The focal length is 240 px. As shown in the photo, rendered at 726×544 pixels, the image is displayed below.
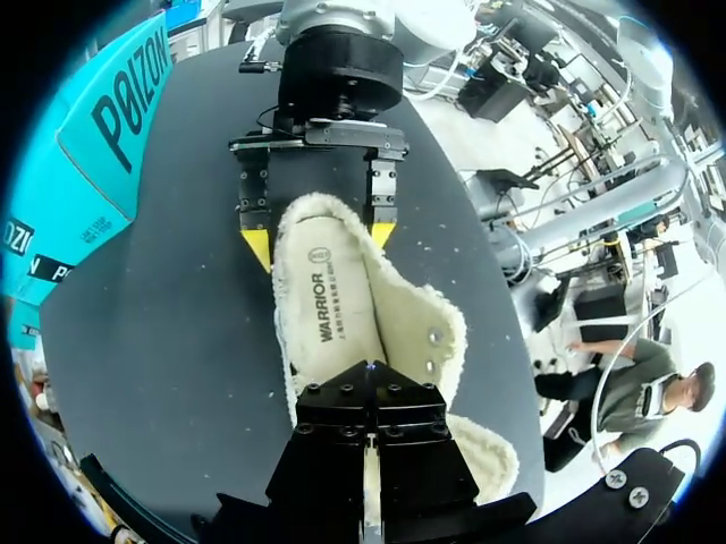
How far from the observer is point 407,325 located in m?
0.14

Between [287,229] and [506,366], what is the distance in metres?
0.29

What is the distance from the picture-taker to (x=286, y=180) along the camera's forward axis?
0.21m

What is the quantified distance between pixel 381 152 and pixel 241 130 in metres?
0.18

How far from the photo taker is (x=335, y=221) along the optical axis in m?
0.19

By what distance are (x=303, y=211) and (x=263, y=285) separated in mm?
69

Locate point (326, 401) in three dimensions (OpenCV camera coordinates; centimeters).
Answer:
(-1.5, 4.4, 7.6)

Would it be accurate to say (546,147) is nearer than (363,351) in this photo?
No

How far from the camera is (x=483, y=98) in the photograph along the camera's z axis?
136.6cm

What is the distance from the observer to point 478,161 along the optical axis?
59.30 inches

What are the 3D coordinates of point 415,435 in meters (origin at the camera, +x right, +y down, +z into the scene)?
(0.015, 0.050, 0.064)

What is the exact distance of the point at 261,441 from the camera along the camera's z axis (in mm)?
155

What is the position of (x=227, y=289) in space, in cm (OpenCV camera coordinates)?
(-11.9, 0.9, 17.5)

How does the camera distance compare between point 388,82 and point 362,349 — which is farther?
point 362,349

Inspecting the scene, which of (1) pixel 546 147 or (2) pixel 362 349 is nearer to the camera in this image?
(2) pixel 362 349

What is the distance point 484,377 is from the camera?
0.24 metres

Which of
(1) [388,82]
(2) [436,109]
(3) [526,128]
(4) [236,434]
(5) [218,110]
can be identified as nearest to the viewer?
(1) [388,82]

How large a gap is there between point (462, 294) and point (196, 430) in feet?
0.99

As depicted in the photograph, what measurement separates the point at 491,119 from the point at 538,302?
5.970ft

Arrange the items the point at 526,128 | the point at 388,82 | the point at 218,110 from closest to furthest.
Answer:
the point at 388,82
the point at 218,110
the point at 526,128

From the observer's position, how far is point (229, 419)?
5.93 inches

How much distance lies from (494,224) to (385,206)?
0.88 metres

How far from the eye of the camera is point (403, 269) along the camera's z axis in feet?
0.76
